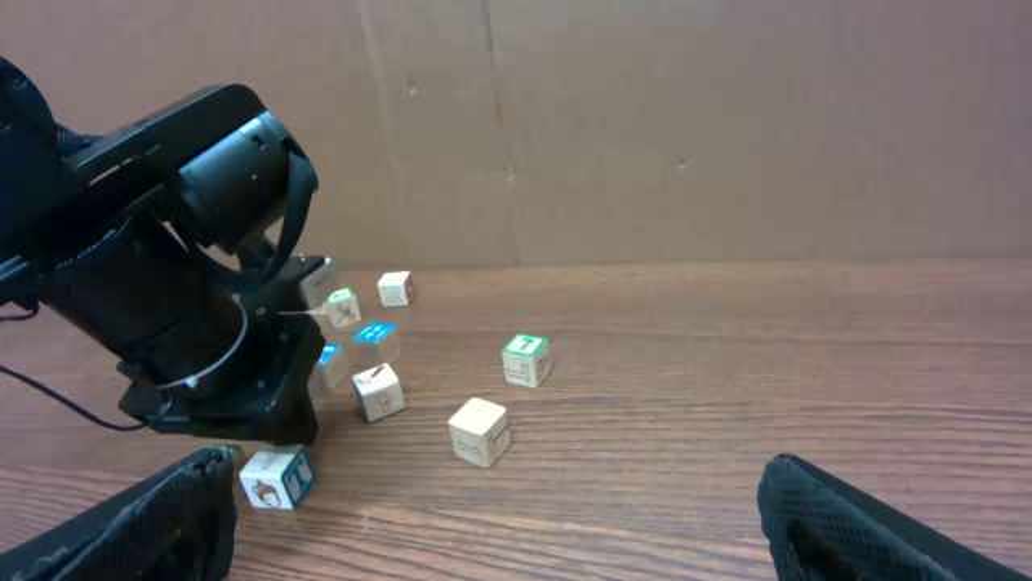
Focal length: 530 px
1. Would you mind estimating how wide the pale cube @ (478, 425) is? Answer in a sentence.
It's about 4.6 cm across.
